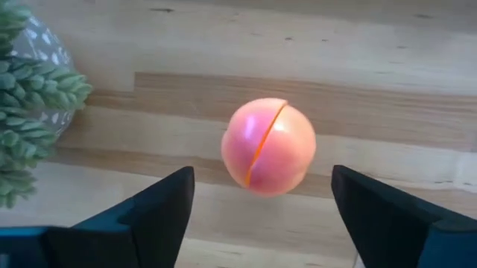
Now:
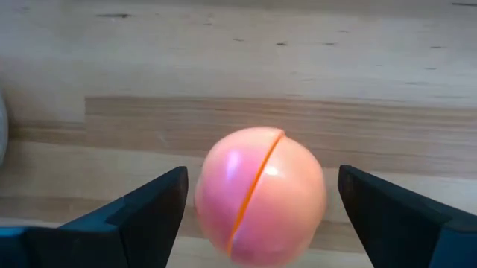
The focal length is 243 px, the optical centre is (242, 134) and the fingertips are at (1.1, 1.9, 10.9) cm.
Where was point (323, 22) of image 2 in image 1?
[320, 24]
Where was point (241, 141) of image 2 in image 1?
[257, 106]
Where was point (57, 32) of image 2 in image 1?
[117, 20]
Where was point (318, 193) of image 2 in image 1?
[310, 146]
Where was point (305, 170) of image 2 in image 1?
[301, 129]
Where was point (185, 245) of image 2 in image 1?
[208, 190]
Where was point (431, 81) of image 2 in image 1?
[395, 72]
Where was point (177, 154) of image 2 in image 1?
[206, 119]
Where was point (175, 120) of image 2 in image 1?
[205, 92]
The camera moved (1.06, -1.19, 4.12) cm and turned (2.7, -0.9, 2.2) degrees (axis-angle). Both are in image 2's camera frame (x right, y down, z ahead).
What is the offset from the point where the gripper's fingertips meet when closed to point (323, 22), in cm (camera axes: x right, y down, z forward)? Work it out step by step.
In image 1: (320, 24)
Lens distortion: small, but the point shifts too little to triangulate reliably
Depth: about 11.4 cm
Right of the camera = (x - centre x) * depth / focal length = (323 - 242) * 11.4 / 243 = 3.8 cm
Down from the camera = (y - centre y) * depth / focal length = (22 - 134) * 11.4 / 243 = -5.3 cm
Offset = (right, down, depth) - fingertips = (3.8, -5.3, 11.4) - (1.1, 1.9, 10.9) = (2.7, -7.2, 0.5) cm
Between the fingers? no
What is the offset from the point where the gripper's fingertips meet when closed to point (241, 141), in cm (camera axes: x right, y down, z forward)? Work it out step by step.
In image 1: (257, 106)
Lens distortion: small
Corrected for the turn = (257, 106) rotated by (-2.7, 0.9, -2.2) degrees = (260, 117)
Parallax in y = 117 - 141 = -24 px
Pixels from centre = 117 - 134 = -17 px
Depth = (focal length * move down - pixels from centre * move ahead) / parallax = (243 * (-1.19) - (-17) * 4.12) / (-24) = (-289.17 - (-70.04)) / (-24) = -219.13 / (-24) = 9.1 cm
Right of the camera = (x - centre x) * depth / focal length = (241 - 242) * 9.1 / 243 = 0.0 cm
Down from the camera = (y - centre y) * depth / focal length = (141 - 134) * 9.1 / 243 = 0.3 cm
Offset = (right, down, depth) - fingertips = (0.0, 0.3, 9.1) - (1.1, 1.9, 10.9) = (-1.1, -1.6, -1.8) cm
Between the fingers? no
